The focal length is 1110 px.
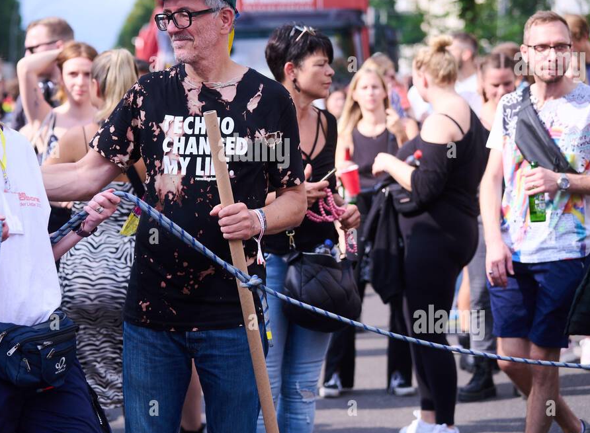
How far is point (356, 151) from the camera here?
8.00 m

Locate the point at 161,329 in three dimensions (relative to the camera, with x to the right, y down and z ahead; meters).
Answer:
(-0.45, 0.38, 3.72)

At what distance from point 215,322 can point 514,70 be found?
13.9ft

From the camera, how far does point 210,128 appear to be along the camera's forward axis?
3.54 m

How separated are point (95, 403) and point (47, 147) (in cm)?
256

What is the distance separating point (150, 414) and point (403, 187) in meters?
2.74

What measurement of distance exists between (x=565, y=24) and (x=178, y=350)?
9.09 ft

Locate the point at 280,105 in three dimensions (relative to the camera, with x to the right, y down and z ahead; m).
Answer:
(-0.05, -0.38, 3.77)

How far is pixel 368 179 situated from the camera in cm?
812

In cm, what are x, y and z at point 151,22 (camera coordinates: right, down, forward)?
(-215, -289, 1643)

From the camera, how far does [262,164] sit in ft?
12.5

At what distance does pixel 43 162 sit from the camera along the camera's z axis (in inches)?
215

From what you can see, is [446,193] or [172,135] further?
[446,193]

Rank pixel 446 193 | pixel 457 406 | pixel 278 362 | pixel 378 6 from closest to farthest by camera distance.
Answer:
pixel 278 362 < pixel 446 193 < pixel 457 406 < pixel 378 6

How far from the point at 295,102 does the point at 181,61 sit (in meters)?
1.44

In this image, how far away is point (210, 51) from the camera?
3693 mm

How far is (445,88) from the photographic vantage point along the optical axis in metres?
6.10

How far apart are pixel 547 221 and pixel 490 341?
281 cm

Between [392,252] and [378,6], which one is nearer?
[392,252]

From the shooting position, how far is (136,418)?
382 cm

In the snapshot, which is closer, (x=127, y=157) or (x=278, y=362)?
(x=127, y=157)

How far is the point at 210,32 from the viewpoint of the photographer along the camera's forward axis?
3688 mm

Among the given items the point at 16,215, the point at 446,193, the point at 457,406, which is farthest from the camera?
the point at 457,406
